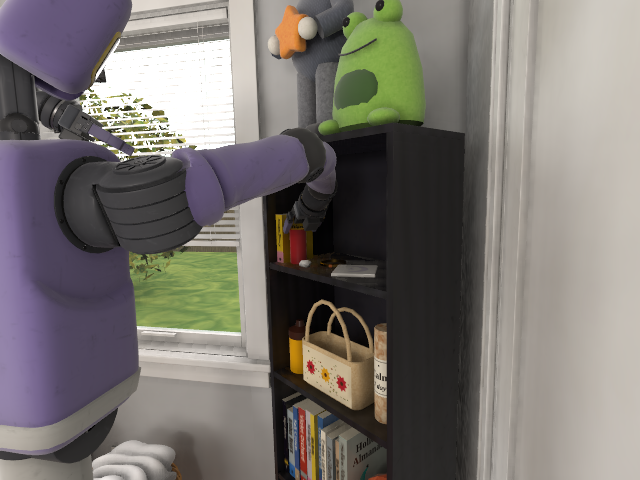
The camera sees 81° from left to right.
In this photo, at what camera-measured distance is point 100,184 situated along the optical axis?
0.374 m

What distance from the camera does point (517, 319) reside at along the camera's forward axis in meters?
0.549

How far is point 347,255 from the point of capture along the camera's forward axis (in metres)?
1.054

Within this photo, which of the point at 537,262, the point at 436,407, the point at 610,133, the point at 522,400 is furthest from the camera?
the point at 436,407

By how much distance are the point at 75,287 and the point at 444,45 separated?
103.1 cm

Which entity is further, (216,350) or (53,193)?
(216,350)

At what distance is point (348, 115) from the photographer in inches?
28.86

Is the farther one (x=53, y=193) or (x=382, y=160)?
(x=382, y=160)

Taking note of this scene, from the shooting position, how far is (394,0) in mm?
687

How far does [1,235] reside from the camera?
0.349m

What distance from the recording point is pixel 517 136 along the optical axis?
1.791ft

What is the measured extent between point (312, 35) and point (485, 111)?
0.411 metres

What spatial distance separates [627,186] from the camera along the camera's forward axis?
0.266 m

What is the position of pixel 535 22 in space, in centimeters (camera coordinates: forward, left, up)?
(49.3, -28.4, 28.7)

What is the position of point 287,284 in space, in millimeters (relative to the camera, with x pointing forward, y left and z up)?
(1018, 88, -121)

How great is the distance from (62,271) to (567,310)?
1.696ft

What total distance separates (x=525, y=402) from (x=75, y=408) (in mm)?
563

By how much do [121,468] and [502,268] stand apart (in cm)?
115.4

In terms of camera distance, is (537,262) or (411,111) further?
(411,111)

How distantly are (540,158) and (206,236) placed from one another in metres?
1.035

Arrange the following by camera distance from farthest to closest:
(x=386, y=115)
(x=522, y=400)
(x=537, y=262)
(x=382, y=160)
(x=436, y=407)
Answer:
(x=382, y=160)
(x=436, y=407)
(x=386, y=115)
(x=522, y=400)
(x=537, y=262)

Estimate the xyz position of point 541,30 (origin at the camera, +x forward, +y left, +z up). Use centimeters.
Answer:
(47.5, -28.1, 26.6)

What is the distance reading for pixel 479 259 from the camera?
2.732ft
